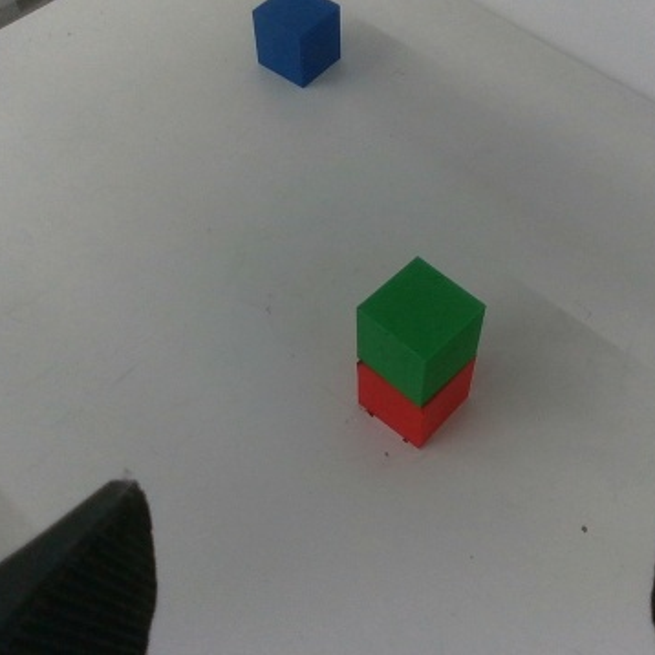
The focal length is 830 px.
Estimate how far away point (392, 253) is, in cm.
58.5
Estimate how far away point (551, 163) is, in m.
0.63
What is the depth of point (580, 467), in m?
0.50
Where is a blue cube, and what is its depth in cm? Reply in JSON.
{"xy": [289, 39], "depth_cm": 63.9}
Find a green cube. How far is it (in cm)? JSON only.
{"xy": [419, 319], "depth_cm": 42.6}
